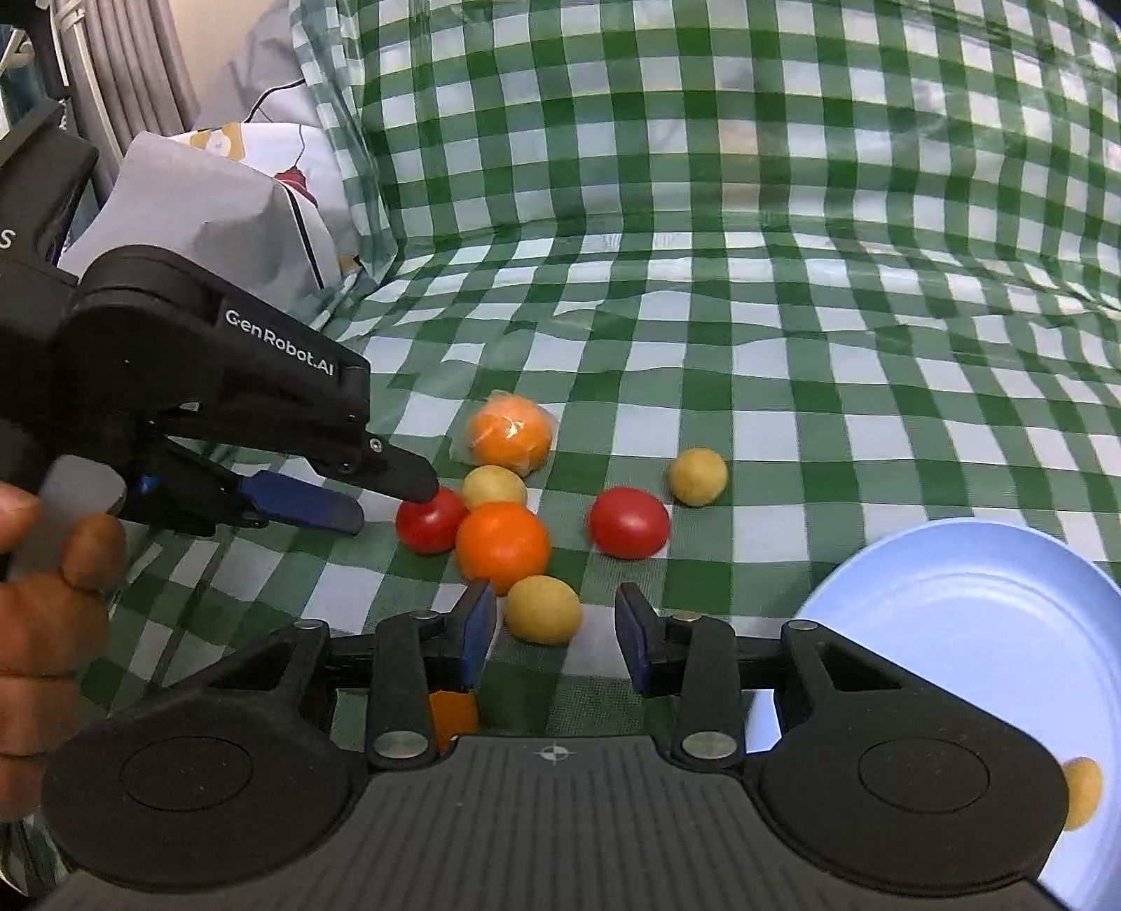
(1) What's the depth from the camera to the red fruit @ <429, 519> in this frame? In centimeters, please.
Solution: 21.9 cm
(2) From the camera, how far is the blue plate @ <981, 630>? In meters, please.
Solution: 0.148 m
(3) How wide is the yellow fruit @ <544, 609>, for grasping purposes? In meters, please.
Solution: 0.029 m
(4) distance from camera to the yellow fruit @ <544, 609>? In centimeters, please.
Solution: 18.4 cm
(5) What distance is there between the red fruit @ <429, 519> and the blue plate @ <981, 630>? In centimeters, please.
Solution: 23.7 cm
